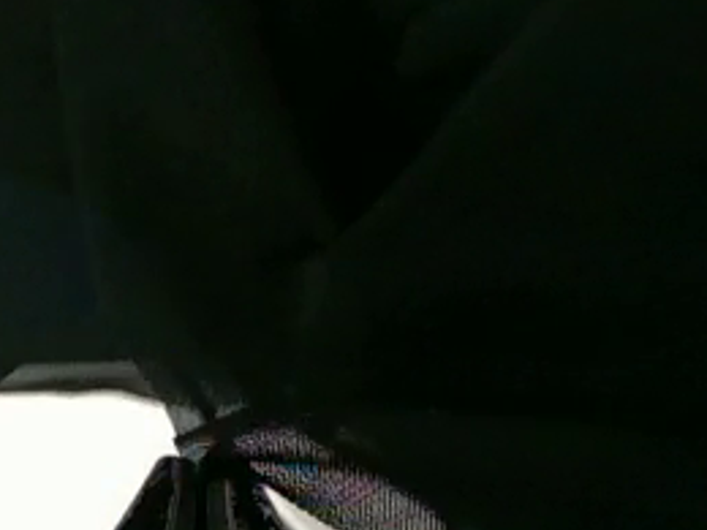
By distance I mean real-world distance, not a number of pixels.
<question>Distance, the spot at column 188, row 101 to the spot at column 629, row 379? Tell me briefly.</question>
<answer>Just about 8.6 cm.</answer>
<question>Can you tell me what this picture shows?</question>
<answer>It is a very dark close-up of what looks like black cloth with folds, with a bright white area at the lower left and a greyish, finely lined patch at the bottom.</answer>
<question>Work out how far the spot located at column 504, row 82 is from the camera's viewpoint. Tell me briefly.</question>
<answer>16.6 cm from the camera.</answer>
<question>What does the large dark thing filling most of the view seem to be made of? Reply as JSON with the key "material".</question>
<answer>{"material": "fabric"}</answer>
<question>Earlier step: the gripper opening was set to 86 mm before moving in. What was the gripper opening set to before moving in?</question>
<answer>The gripper opening was set to 86 mm.</answer>
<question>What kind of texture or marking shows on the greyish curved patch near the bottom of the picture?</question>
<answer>Fine ribbed lines with coloured speckles</answer>
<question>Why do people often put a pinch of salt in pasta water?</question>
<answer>To season the pasta</answer>
